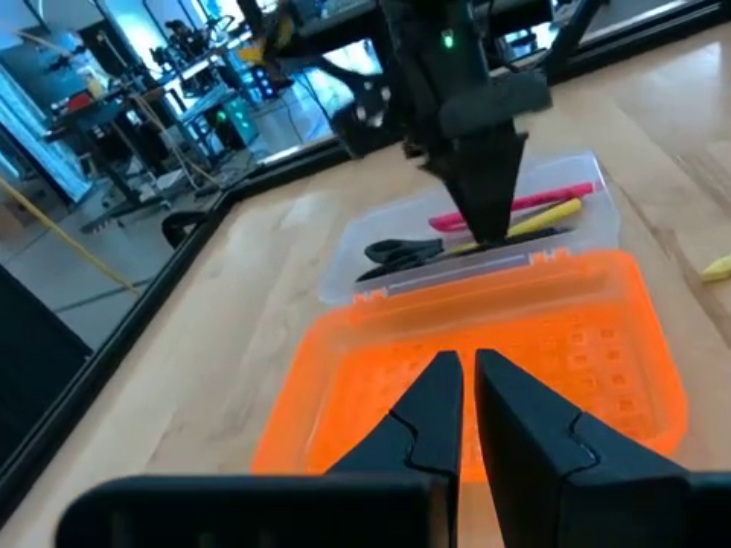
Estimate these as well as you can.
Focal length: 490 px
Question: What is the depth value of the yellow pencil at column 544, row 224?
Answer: 15.1 inches

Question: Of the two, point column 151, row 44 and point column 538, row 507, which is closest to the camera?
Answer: point column 538, row 507

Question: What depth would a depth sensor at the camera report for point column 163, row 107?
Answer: 166.8 inches

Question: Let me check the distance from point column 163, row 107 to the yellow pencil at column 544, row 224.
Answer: 175.2 inches

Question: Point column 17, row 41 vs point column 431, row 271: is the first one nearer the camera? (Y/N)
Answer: N

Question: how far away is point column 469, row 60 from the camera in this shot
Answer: 11.2 inches

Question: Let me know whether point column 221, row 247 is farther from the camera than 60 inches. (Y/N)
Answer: N

